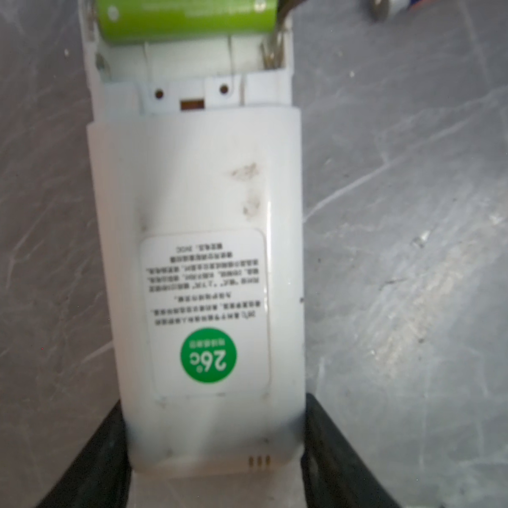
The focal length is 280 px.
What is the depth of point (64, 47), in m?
0.093
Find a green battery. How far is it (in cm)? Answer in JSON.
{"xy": [186, 19], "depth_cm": 6.9}
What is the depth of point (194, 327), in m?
0.073
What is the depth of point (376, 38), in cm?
7.5
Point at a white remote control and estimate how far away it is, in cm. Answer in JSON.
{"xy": [198, 198], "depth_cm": 6.9}
